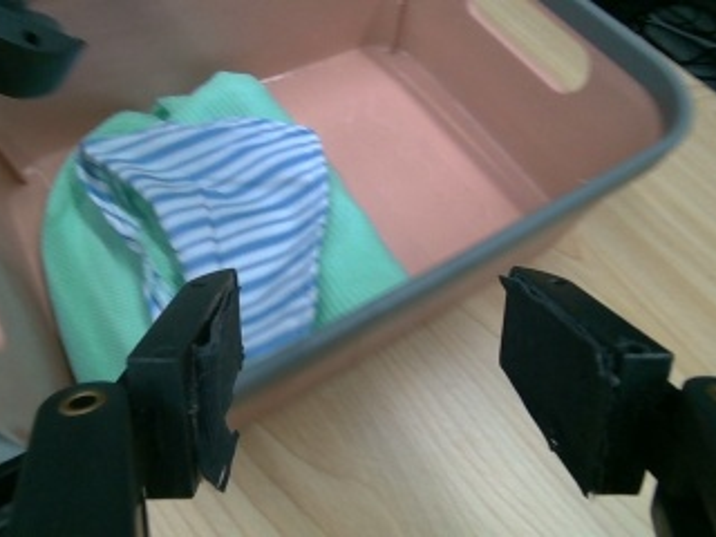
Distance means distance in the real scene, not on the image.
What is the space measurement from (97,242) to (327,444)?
0.460ft

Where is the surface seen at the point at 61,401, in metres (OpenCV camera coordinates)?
(-0.038, 0.017, 0.061)

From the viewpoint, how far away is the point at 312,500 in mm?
190

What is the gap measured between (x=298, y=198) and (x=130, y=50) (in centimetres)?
11.5

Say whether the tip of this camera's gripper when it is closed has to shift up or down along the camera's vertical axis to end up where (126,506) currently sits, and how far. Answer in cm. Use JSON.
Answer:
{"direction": "down", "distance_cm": 1.6}

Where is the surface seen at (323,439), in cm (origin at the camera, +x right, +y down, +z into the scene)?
(-1.5, 7.1, 20.2)

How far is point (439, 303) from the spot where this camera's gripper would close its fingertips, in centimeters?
13.2

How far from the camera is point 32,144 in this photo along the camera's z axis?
236mm

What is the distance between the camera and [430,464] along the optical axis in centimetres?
20.3

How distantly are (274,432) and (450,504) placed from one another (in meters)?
0.077

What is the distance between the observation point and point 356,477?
0.197 metres

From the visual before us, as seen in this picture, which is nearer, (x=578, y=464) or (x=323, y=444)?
(x=578, y=464)

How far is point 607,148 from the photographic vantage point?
9.09 inches

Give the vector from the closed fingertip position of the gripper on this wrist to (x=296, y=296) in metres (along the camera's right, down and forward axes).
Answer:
(-0.027, 0.005, 0.082)

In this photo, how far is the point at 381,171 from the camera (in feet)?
0.886

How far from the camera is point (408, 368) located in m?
0.222

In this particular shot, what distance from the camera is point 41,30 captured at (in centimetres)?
8.7

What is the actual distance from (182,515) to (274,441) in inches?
1.71

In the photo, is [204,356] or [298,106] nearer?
[204,356]

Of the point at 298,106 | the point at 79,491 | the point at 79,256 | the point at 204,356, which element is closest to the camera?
the point at 79,491

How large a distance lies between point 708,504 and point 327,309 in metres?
0.149

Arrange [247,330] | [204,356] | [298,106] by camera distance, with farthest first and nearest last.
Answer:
1. [298,106]
2. [247,330]
3. [204,356]

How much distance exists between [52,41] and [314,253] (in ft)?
0.416

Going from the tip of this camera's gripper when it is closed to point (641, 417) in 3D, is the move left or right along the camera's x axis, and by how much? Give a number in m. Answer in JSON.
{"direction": "right", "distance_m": 0.038}

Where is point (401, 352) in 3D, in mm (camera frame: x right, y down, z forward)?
(20, 38, 225)

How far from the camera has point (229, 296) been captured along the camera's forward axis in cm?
8.6

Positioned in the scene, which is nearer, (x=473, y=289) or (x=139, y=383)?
(x=139, y=383)
